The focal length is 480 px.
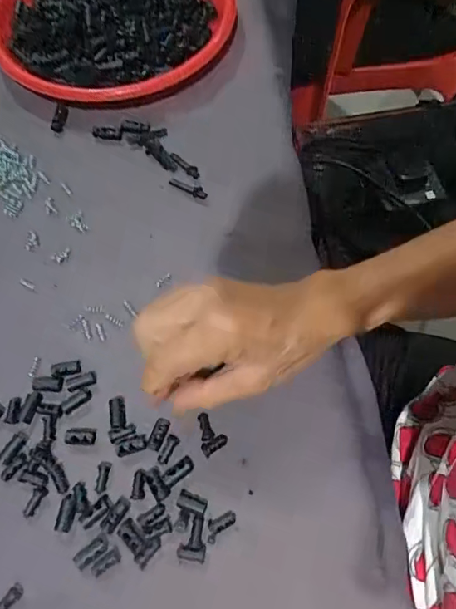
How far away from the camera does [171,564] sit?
10.92 inches

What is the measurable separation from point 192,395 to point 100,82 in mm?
292

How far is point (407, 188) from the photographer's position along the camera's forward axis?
537 millimetres

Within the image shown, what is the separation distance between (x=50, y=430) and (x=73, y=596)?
98mm

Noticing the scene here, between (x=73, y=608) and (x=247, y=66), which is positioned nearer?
(x=73, y=608)

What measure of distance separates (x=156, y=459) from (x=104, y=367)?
7.3 centimetres

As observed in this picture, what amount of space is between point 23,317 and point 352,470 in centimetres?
25.2

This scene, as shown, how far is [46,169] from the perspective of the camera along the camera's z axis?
15.72 inches

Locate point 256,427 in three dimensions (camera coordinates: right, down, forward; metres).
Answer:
(0.019, 0.081, 0.312)

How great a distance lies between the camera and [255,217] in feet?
1.218

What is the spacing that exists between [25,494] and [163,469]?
0.086 meters

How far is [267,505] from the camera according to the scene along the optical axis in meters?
0.293

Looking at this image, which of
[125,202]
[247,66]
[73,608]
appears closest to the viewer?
[73,608]

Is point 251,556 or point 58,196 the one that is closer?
point 251,556

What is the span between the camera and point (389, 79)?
70.6 cm

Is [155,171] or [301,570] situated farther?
[155,171]

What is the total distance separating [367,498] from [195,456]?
0.362 ft

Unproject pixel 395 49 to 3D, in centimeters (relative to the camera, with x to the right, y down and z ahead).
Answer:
(22.6, -34.3, 64.2)

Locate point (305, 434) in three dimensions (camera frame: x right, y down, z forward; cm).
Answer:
(5.0, 8.5, 30.8)

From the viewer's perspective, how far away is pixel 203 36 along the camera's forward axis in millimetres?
450

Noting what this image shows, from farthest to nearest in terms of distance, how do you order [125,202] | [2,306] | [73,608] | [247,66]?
[247,66] → [125,202] → [2,306] → [73,608]

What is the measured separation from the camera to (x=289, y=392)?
317 millimetres

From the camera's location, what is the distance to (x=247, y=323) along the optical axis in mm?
254
